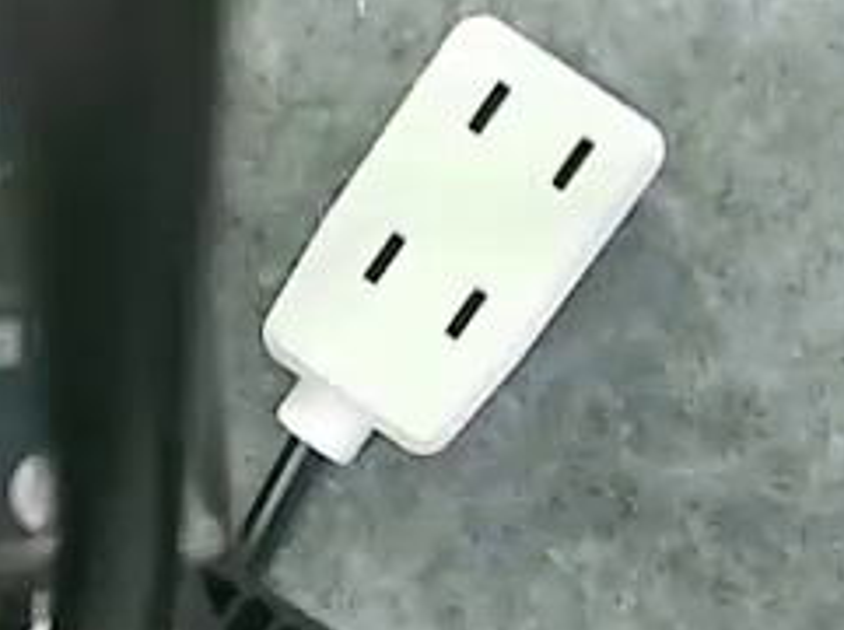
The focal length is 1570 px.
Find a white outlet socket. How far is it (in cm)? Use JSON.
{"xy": [457, 232], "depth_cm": 19.3}
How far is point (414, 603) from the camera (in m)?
0.21
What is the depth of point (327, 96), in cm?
21.6
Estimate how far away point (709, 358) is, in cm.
21.1
